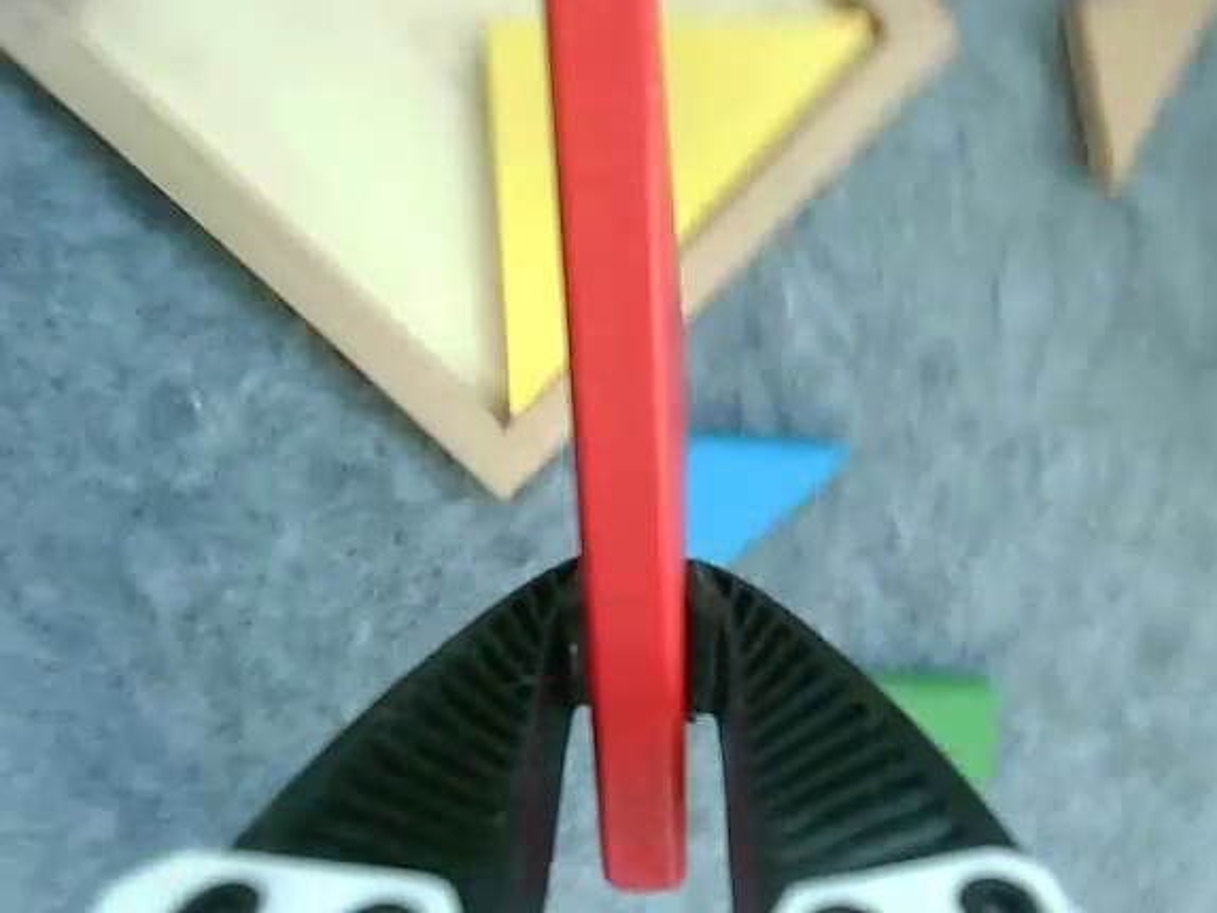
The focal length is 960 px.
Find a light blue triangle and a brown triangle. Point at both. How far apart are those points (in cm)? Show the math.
Light blue triangle: pixel (746, 487), depth: about 18.8 cm
Brown triangle: pixel (1145, 37), depth: about 18.1 cm
Gap in the image plane: about 11.4 cm
Depth gap = 18.8 - 18.1 = 0.7 cm
Total distance = sqrt(gap in the image plane^2 + depth gap^2) = sqrt(11.4^2 + 0.7^2) = 11.4 cm
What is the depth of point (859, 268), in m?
0.192
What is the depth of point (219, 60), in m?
0.169
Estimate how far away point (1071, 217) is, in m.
0.195
